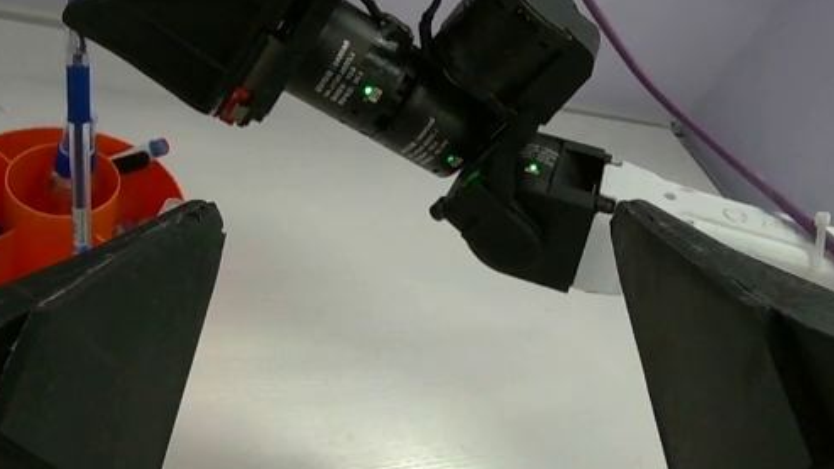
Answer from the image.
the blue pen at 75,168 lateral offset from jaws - 17 centimeters left
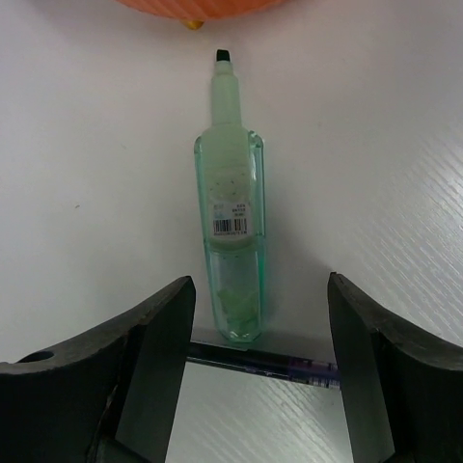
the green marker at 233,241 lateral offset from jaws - 1 centimeter left
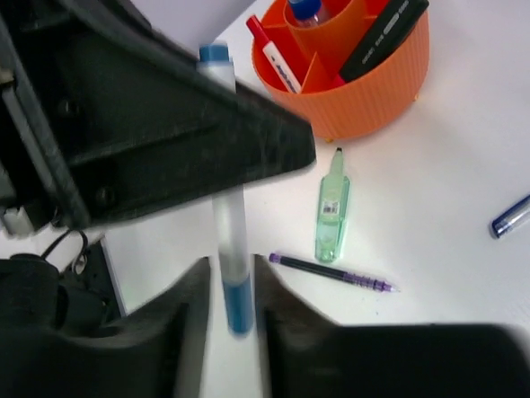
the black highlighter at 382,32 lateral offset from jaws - 10 centimeters right
